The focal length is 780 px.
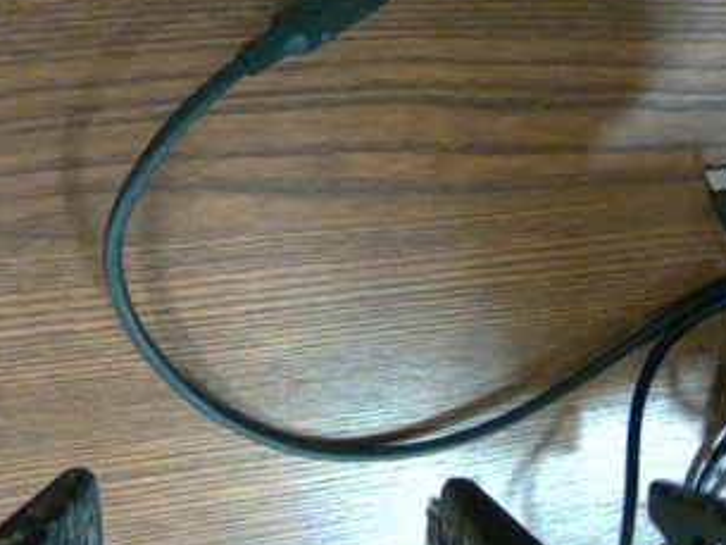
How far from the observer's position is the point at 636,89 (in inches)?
8.08

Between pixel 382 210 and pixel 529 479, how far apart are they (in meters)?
0.103

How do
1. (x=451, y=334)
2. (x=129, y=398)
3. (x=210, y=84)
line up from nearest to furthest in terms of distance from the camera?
(x=210, y=84) → (x=129, y=398) → (x=451, y=334)

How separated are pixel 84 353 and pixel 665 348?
166 millimetres

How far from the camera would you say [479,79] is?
18.9 cm

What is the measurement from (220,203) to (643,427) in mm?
154

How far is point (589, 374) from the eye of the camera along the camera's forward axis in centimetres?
23.2

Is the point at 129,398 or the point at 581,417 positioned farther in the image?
the point at 581,417

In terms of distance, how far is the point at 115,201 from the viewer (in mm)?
168

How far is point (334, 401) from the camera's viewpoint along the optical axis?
0.681ft

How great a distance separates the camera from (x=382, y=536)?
9.07 inches

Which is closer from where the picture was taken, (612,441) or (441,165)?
(441,165)

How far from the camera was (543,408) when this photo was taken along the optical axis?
23.4cm

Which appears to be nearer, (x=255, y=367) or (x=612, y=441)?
(x=255, y=367)

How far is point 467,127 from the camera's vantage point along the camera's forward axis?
19.2 cm

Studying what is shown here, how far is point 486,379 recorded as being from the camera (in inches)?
8.76

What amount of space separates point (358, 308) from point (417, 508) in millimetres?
69

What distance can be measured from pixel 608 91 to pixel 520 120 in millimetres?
25

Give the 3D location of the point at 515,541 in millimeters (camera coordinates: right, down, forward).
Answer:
(15, 26, 78)

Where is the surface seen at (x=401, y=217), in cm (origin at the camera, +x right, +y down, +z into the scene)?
(0.9, -1.4, 19.5)

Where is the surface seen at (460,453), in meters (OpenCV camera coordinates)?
(0.027, 0.052, 0.229)

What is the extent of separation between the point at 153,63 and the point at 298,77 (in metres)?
0.033

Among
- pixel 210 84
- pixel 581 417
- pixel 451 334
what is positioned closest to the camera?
pixel 210 84
